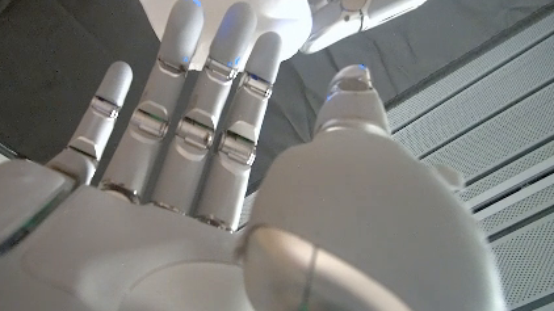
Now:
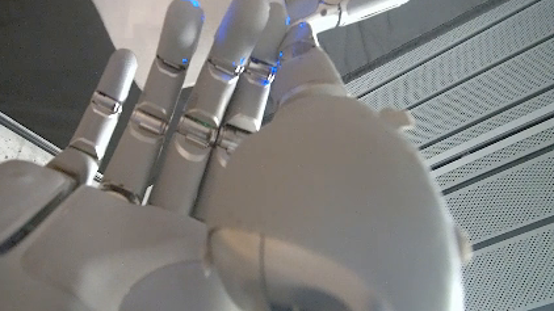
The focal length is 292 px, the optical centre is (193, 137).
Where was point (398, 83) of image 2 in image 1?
[428, 119]
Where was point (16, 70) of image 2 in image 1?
[58, 126]
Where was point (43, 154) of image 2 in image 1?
hidden
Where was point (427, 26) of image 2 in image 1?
[453, 55]
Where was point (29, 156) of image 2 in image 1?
hidden
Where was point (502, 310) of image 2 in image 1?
out of view
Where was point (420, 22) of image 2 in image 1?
[445, 51]
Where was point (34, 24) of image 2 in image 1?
[76, 84]
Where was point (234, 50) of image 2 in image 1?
moved
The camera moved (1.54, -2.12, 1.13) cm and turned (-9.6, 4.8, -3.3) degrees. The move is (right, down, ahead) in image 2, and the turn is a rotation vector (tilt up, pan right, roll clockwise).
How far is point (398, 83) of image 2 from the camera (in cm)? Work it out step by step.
Match in image 1: (428, 119)
Lens distortion: small
Corrected for the turn = (428, 119) rotated by (9.6, -4.8, 3.3) degrees = (396, 84)
Shift in x = 396 - 398 = -2 px, too small to triangulate
Depth by eye ~ 137.5 cm
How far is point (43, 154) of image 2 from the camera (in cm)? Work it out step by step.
Match in image 1: hidden, so can't triangulate
Depth by eye ~ 87.8 cm
